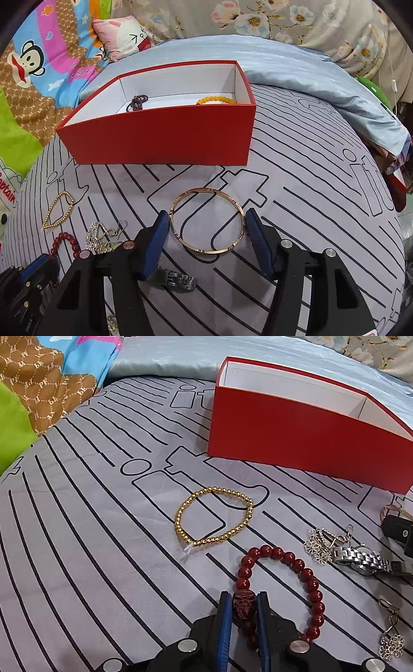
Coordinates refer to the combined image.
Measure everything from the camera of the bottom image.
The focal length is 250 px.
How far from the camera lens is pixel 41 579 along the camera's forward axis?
121 mm

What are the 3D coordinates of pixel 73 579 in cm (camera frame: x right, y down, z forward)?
(-7.9, 4.1, 12.4)

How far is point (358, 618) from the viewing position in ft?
0.378

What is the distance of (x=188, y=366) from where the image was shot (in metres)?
0.377

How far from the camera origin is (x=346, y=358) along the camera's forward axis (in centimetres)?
84.4

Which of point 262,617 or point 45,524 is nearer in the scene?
point 262,617

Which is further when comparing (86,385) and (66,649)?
(86,385)

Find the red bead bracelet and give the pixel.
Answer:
(285, 589)

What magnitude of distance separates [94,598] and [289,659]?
10.3 cm

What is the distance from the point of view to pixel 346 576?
5.40 inches

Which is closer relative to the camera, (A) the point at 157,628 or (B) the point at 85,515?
(A) the point at 157,628

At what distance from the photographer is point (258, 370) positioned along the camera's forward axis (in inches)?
12.28

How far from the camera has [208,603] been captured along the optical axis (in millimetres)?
121

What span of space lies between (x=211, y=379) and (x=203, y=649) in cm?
40.7

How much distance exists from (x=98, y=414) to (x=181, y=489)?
7.20 inches

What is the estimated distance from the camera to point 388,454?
0.606 ft

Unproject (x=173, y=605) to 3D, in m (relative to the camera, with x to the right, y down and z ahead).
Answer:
(-0.018, 0.051, 0.119)

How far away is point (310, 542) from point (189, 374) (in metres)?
0.357
